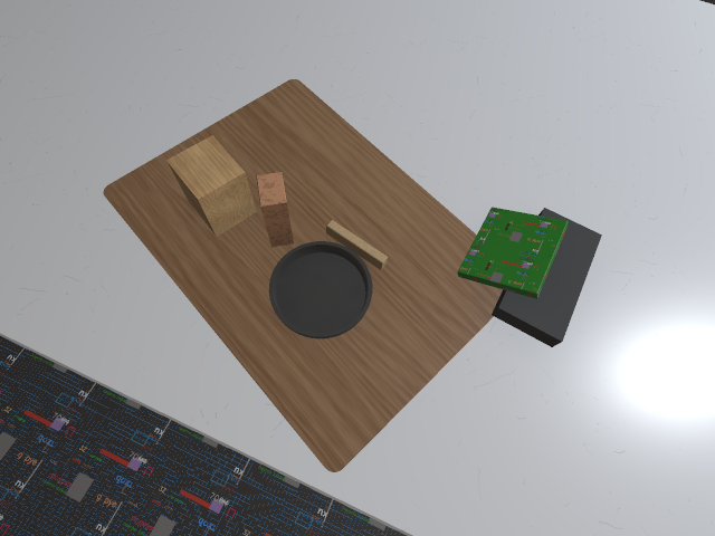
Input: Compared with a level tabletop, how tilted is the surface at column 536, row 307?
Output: 0 degrees.
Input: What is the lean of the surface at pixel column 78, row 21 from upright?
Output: 90 degrees.
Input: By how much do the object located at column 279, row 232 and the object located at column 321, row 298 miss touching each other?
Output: 1.3 cm.
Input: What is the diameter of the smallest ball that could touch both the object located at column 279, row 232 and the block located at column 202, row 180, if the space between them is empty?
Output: 1.5 cm.
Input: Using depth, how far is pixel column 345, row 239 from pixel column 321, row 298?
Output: 6.3 cm.
